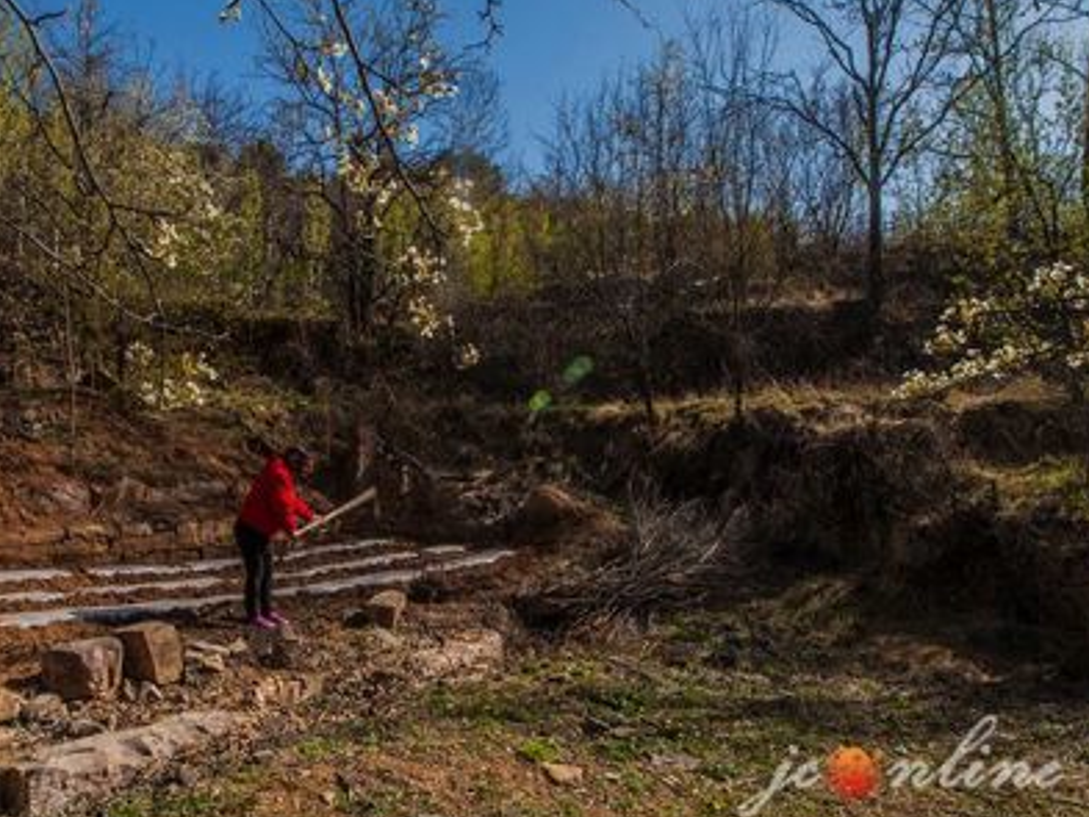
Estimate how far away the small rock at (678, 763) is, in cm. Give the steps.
Opposite edges: (649, 760), (701, 763)
True span ≈ 30.4 cm
Apparent span = √((701 − 649)² + (763 − 760)²) = 52 px
Focal length ≈ 940 px
Distance = focal length × true span ÷ apparent span = 940 × 30.4 ÷ 52 = 549.5 cm
